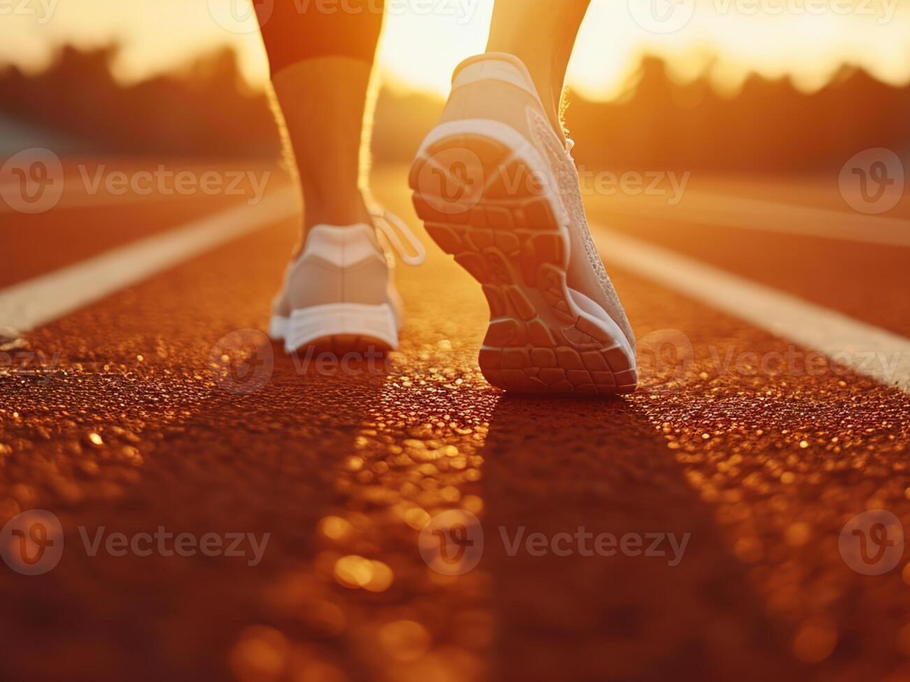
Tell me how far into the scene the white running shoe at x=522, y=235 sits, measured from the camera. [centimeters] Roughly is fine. 86 cm.
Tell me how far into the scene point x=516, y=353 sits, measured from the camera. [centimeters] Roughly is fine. 91 cm.
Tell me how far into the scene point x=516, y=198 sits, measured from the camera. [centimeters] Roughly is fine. 85 cm.
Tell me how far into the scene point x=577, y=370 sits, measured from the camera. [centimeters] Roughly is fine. 91 cm.
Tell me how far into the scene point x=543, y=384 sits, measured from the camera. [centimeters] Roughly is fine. 92 cm.
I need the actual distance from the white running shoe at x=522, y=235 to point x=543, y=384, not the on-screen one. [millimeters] 115 mm.
